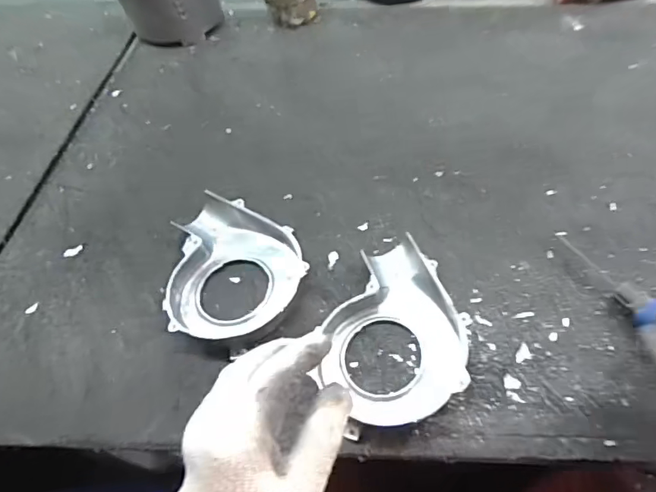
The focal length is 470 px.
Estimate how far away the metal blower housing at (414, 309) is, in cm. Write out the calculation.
Edge pixels: (360, 251), (439, 410)
Real span ≈ 18.4 cm
Span in the image = sqrt((439 - 360)^2 + (410 - 251)^2) = 178 px
Distance from the camera = focal length * real span / span in the image = 470 * 18.4 / 178 = 48.6 cm
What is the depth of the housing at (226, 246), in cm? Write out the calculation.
Edge pixels: (212, 192), (212, 342)
Real span ≈ 17.2 cm
Span in the image = 342 - 192 = 150 px
Distance from the camera = focal length * real span / span in the image = 470 * 17.2 / 150 = 53.9 cm
